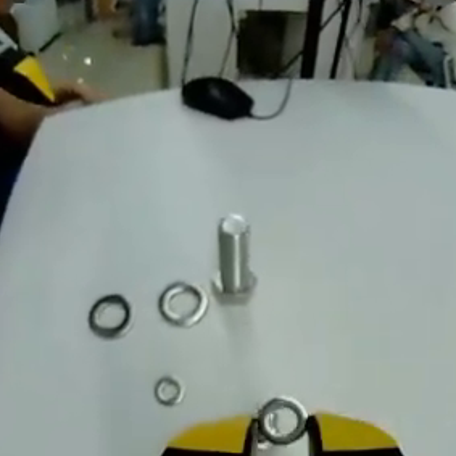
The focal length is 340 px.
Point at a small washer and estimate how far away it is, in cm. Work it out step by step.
Position in the image: (184, 319)
Edges: (160, 304), (207, 304)
Apparent size = 207 - 160 = 47 px
Actual size ~ 3.5 cm
Depth = focal length * actual size / apparent size = 340 * 3.5 / 47 = 25.3 cm
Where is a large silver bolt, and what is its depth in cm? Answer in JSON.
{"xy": [234, 282], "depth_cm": 23.3}
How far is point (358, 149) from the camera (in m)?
0.385
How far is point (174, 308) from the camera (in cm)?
23.8
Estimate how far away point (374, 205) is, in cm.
32.2
